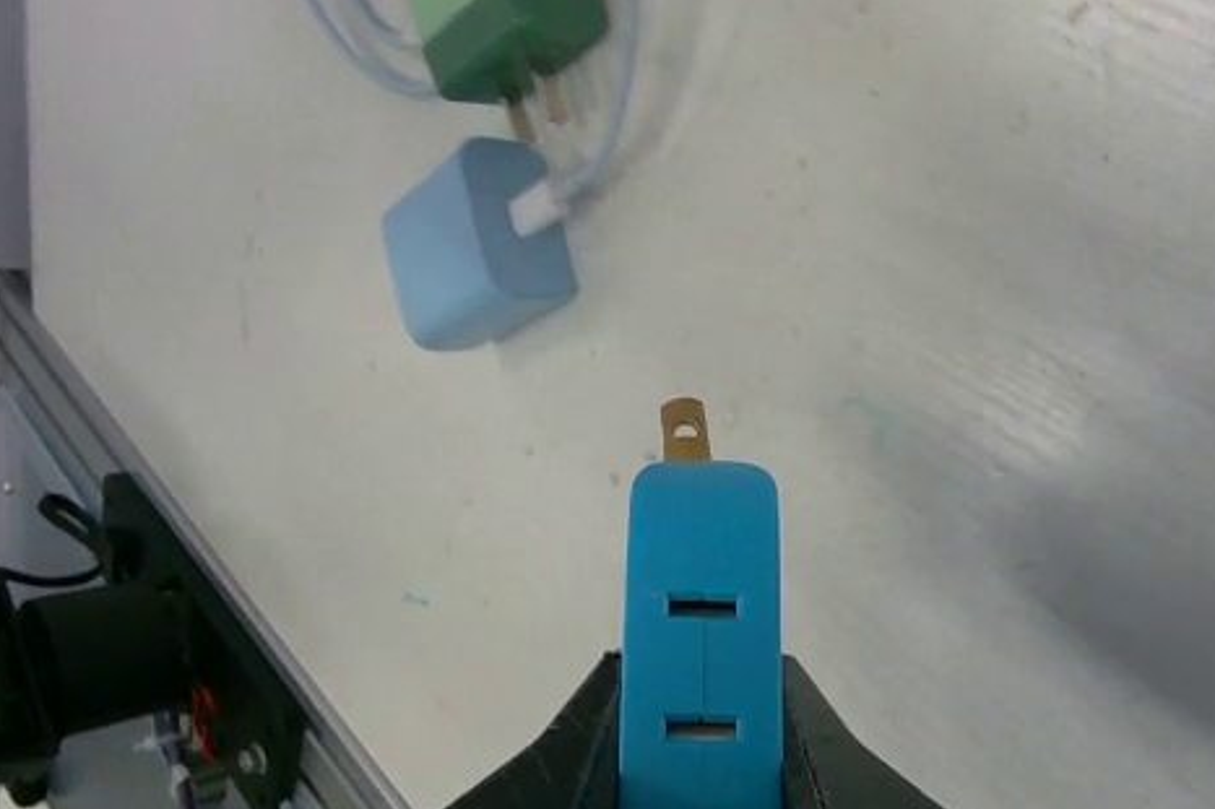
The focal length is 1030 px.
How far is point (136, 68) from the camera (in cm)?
43.2
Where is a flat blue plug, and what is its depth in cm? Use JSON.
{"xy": [701, 578], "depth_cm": 10.7}
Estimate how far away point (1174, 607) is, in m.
0.176
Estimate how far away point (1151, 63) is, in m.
0.163
